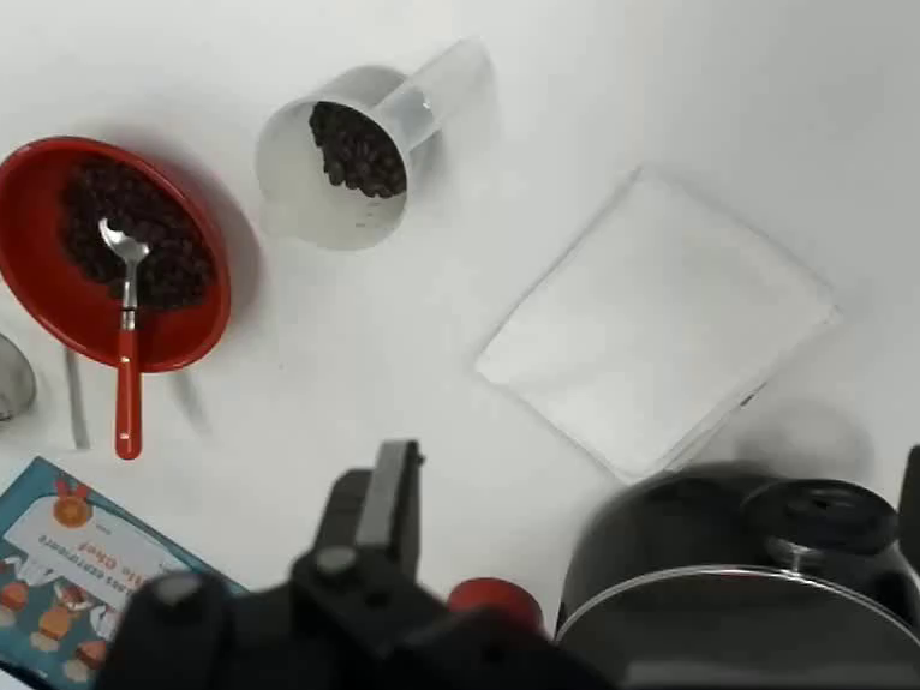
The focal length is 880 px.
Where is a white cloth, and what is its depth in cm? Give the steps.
Pixel: (674, 307)
Edge pixels: (566, 254), (740, 405)
Span in the image = √((740 − 566)² + (405 − 254)²) = 230 px
Actual span ≈ 14.7 cm
Depth = focal length × actual span / span in the image = 880 × 14.7 / 230 = 56.2 cm
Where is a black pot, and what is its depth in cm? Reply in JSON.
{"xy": [738, 580], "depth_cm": 51.4}
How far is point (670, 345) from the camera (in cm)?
53.6
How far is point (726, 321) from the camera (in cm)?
52.0
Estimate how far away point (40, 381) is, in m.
0.688
